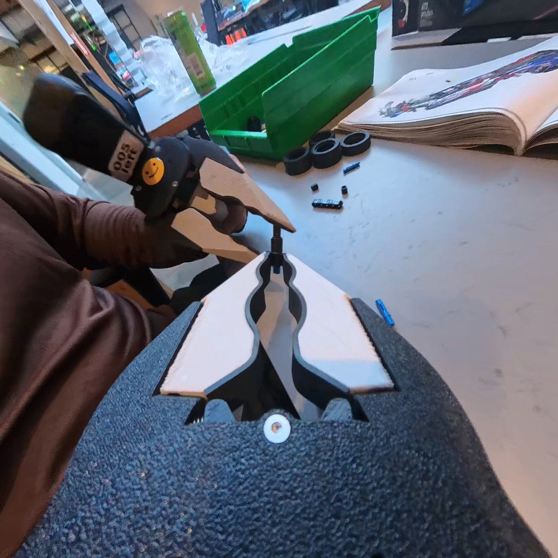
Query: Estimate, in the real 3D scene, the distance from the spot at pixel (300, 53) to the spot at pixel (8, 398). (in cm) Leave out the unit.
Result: 73.5
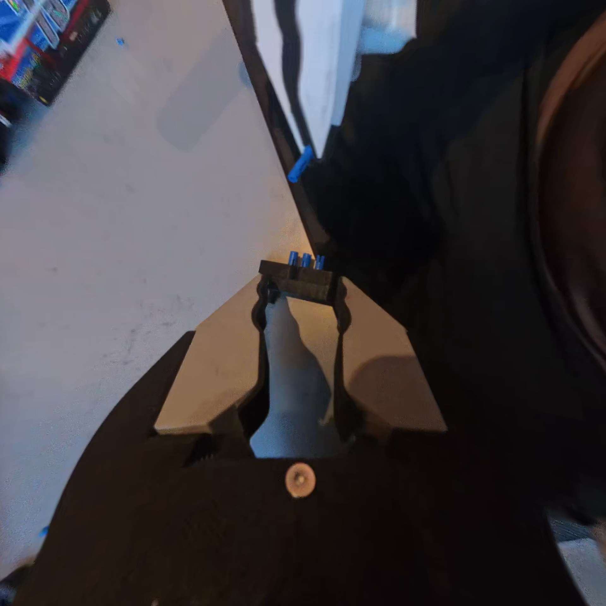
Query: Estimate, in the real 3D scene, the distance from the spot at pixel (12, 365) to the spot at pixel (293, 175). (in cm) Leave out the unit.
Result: 25.7
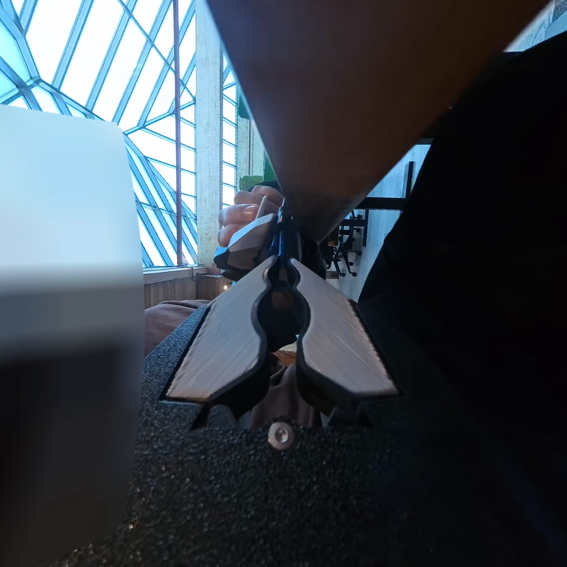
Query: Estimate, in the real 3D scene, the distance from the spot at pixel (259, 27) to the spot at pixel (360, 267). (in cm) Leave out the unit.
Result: 333.2
